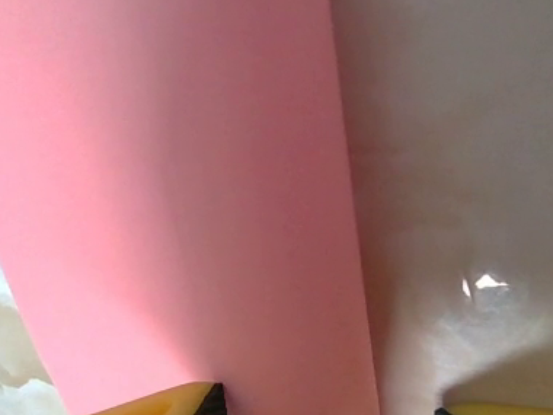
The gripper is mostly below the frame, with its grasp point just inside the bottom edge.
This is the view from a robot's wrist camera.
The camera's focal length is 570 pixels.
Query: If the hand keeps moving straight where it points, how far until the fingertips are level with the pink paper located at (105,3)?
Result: 0.7 centimeters
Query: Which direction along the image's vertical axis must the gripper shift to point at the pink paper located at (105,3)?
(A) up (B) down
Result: A
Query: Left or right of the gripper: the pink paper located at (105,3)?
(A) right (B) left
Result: B
